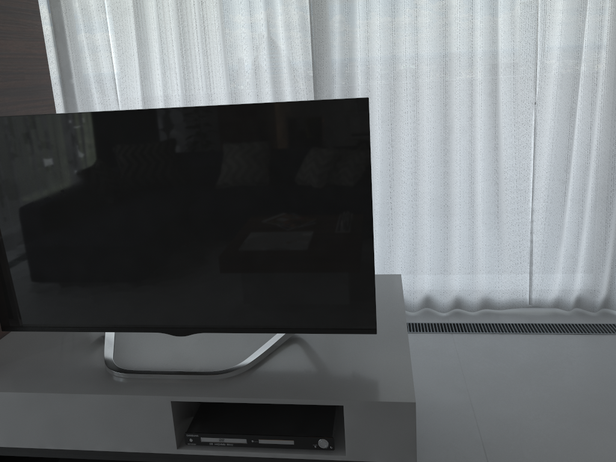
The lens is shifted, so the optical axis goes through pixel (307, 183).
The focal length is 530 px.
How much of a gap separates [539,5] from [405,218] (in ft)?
4.07

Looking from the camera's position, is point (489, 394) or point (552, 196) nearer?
point (489, 394)

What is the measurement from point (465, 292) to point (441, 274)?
0.58ft

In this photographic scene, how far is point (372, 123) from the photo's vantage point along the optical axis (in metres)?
2.79

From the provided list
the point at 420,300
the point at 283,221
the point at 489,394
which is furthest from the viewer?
the point at 420,300

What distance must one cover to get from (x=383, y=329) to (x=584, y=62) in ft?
5.76

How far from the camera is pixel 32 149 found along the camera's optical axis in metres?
1.60

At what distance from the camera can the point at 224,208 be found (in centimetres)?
156

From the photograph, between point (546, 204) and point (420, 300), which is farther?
point (420, 300)

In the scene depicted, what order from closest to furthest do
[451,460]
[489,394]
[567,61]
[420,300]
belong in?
[451,460]
[489,394]
[567,61]
[420,300]

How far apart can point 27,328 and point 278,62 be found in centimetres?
170

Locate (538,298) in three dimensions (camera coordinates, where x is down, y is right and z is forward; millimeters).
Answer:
(619, 1247, 2871)

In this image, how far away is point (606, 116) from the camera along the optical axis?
2643 millimetres

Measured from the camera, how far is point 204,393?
1.49 metres

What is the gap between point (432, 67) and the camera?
2.70 meters

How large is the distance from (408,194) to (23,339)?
6.19 ft

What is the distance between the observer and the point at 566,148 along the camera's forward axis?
2639 millimetres

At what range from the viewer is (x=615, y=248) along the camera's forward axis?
109 inches

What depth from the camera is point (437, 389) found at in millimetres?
2275

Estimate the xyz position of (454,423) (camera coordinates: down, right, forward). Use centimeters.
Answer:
(93, 57, 206)

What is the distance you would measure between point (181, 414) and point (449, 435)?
3.39 feet

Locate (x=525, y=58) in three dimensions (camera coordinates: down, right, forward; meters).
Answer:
(-0.62, 1.07, 2.62)
